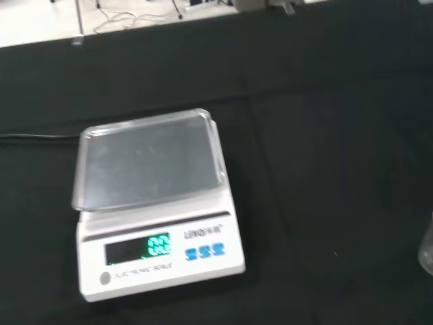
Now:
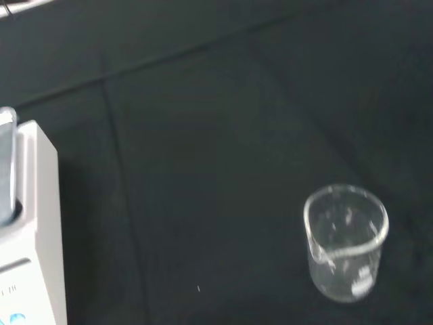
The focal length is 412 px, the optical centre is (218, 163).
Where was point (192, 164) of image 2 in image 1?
[321, 169]
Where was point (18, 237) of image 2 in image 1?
[221, 197]
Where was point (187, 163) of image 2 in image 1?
[318, 167]
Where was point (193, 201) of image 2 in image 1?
[324, 195]
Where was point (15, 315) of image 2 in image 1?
[217, 244]
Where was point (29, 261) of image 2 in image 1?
[229, 213]
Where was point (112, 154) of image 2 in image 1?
[258, 151]
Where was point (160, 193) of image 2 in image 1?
[299, 186]
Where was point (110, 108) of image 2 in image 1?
[252, 116]
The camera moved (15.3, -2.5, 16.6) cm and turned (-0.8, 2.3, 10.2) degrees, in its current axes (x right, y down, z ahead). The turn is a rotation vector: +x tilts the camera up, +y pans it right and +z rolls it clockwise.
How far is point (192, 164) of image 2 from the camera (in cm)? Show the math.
Match in image 1: (321, 169)
Lens distortion: small
With the camera's turn undone = (321, 169) rotated by (0.8, -2.3, -10.2) degrees = (303, 147)
Disparity in x = 303 − 192 = 111 px
Pixels from centre = 303 − 218 = 85 px
Depth = (focal length × move right − pixels from centre × move ahead) ÷ disparity = (412 × 15.3 − 85 × 16.6) ÷ 111 = (6303.6 − 1411) ÷ 111 = 4892.6 ÷ 111 = 44.1 cm
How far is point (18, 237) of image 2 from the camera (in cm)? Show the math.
Match in image 1: (221, 197)
Lens distortion: small
With the camera's turn undone = (221, 197) rotated by (0.8, -2.3, -10.2) degrees = (210, 192)
Disparity in x = 210 − 18 = 192 px
Pixels from centre = 210 − 218 = -8 px
Depth = (focal length × move right − pixels from centre × move ahead) ÷ disparity = (412 × 15.3 − (-8) × 16.6) ÷ 192 = (6303.6 − (-132.8)) ÷ 192 = 6436.4 ÷ 192 = 33.5 cm
